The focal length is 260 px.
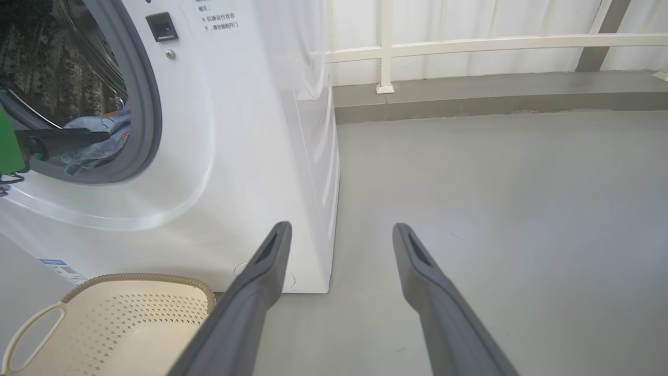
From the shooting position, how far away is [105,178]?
33.6 centimetres

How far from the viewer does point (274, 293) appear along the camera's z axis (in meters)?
0.081

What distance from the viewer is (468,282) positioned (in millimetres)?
471

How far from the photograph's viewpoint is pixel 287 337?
0.437 meters

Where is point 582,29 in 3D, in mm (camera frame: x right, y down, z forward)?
(876, -562, 842)

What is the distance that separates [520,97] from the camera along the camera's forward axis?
893 mm

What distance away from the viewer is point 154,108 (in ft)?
0.872

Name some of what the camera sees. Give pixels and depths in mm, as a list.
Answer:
- basket [131,313]: 455 mm
- small blue label [58,267]: 474 mm
- grey floor [496,183]: 663 mm
- washing machine [235,131]: 255 mm
- cream railing [469,44]: 869 mm

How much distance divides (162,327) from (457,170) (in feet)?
2.575

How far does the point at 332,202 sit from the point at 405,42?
699 millimetres

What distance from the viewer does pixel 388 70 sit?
0.929 meters

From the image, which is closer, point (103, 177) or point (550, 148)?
point (103, 177)

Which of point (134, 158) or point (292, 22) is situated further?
point (134, 158)

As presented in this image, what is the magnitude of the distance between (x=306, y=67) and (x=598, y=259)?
63.4 centimetres

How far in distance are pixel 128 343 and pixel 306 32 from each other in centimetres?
62.3

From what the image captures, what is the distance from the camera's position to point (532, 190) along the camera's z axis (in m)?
0.627

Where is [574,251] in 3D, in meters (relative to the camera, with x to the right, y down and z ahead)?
(0.473, 0.126, 0.486)

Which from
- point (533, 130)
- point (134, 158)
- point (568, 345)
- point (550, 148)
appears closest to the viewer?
point (134, 158)
